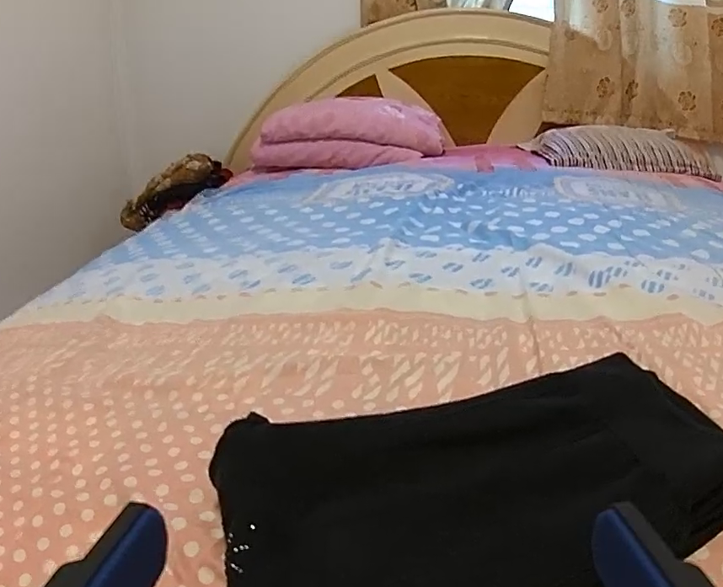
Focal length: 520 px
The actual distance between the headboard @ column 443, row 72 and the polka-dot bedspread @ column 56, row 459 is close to 183.0 cm.
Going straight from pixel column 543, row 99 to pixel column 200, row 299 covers 160.5 cm.
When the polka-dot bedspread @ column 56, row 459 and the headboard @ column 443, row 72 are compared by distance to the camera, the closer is the polka-dot bedspread.
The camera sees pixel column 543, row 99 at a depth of 175.2 cm.
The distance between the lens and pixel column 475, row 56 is 175.0 cm.
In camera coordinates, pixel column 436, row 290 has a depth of 58.0 cm.
